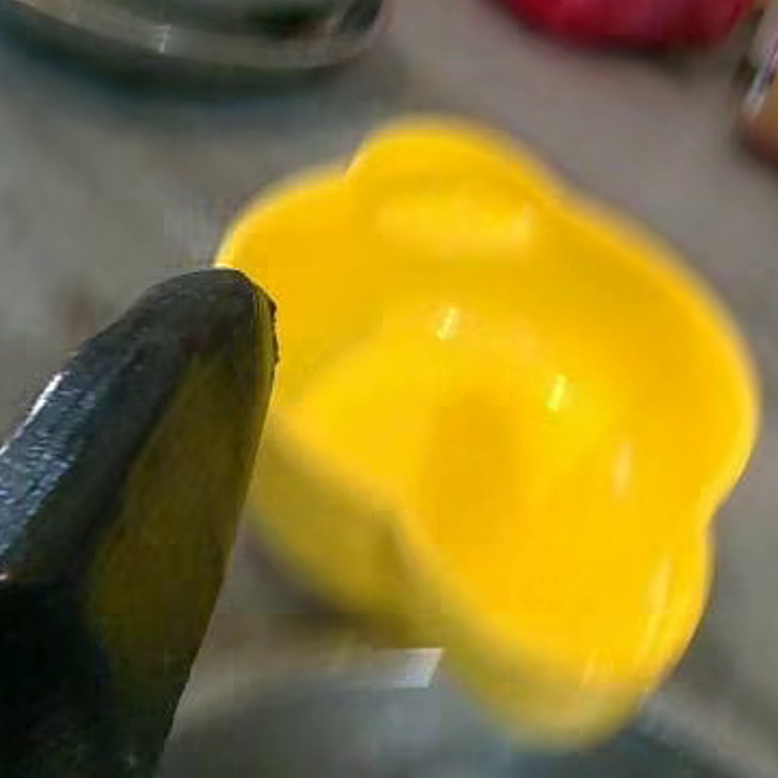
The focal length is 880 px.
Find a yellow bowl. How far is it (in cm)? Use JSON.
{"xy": [513, 426], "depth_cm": 21.3}
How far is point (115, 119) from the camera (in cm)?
27.7
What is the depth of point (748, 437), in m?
0.168
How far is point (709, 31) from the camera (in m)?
0.476
